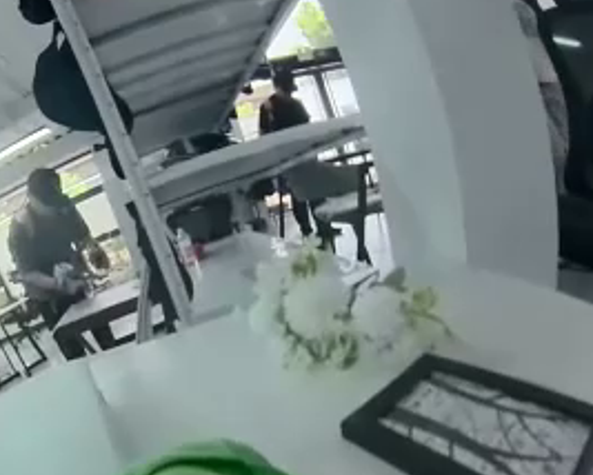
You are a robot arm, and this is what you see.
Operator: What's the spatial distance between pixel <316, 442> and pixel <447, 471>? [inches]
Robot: 3.6 in
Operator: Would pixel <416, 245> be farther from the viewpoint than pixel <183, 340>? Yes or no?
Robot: yes
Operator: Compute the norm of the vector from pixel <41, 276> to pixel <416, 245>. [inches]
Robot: 70.9 in
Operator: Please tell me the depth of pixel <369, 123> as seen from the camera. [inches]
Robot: 26.7 in
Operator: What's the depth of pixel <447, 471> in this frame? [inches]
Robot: 6.8 in
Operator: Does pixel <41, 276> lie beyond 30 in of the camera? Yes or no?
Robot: yes
